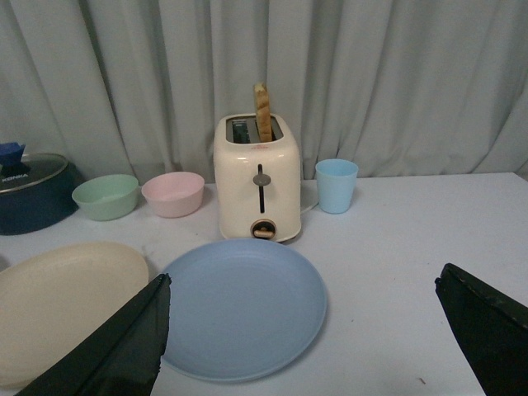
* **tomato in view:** no
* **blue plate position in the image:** (x=238, y=304)
